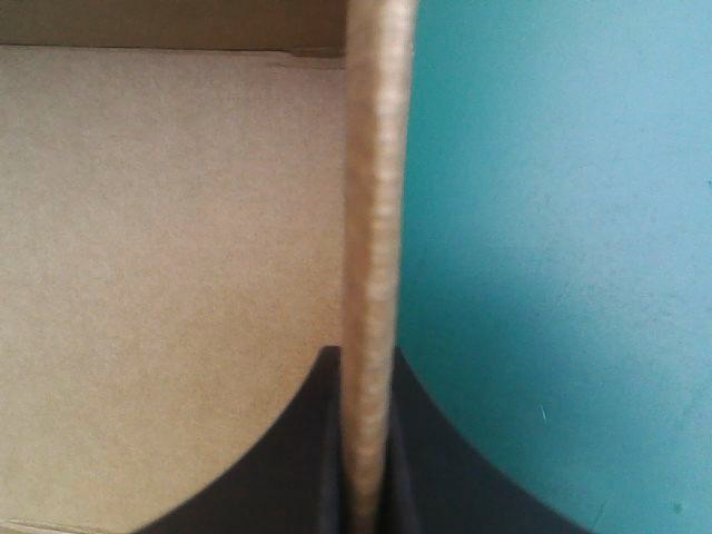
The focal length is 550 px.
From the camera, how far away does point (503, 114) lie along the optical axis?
0.36 m

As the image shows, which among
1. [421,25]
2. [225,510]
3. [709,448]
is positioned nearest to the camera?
[225,510]

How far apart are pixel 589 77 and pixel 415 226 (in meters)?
0.14

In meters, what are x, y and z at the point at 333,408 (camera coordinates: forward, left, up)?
(0.090, 0.004, -0.027)

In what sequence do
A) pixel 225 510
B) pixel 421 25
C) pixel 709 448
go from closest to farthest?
pixel 225 510 → pixel 709 448 → pixel 421 25

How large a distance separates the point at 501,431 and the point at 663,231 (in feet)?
0.48

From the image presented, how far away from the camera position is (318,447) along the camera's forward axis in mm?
79

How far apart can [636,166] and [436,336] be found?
0.16m

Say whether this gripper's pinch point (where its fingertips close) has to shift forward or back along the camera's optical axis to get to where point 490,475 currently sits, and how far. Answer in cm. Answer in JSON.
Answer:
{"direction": "back", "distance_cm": 4.9}

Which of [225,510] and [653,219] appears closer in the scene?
[225,510]

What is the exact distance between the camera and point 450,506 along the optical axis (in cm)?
6.4

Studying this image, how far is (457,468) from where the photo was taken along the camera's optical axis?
0.243 feet

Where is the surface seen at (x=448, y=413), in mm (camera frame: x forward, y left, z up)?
(336, -57, -105)

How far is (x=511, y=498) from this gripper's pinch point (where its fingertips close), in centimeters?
5.8

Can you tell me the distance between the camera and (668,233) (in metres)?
0.31

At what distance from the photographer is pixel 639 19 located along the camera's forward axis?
34.3 centimetres

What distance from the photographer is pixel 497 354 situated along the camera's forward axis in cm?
33.2

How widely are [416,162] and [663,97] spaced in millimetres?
152

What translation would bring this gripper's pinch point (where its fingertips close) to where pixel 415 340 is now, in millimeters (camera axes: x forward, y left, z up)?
(232, -38, -32)

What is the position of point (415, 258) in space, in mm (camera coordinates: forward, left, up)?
(367, -41, -12)

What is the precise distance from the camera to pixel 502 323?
0.34 m

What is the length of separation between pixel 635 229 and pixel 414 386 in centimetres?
26.9

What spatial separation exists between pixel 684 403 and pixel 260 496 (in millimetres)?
295

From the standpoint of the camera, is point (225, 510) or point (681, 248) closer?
point (225, 510)

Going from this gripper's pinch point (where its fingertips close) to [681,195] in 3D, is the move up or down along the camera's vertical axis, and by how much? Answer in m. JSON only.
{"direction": "up", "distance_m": 0.058}

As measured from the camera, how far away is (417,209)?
374mm
